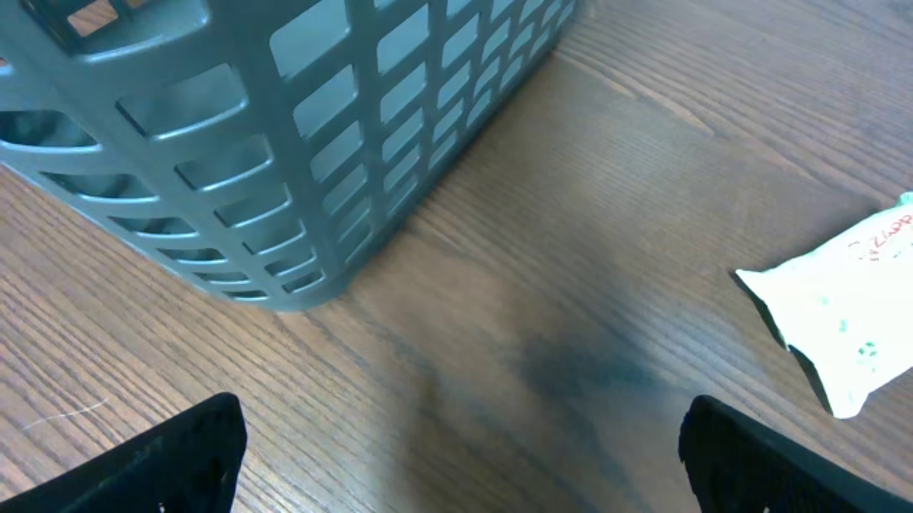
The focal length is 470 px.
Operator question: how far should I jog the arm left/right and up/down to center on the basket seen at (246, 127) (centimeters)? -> 5.2 centimetres to the left, 5.1 centimetres up
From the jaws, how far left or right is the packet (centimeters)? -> 19.9 centimetres to the right
